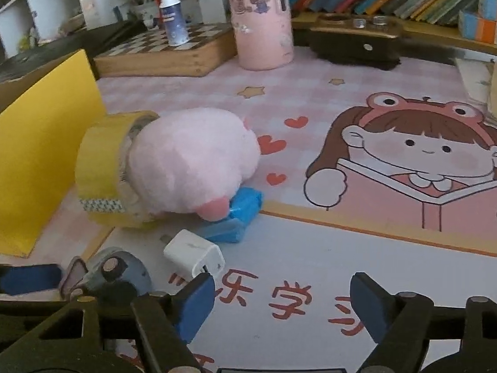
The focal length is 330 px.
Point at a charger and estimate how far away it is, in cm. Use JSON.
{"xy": [194, 254], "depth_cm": 19.4}
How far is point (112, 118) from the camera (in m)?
0.217
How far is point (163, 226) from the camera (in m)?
0.250
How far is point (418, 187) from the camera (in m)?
0.249
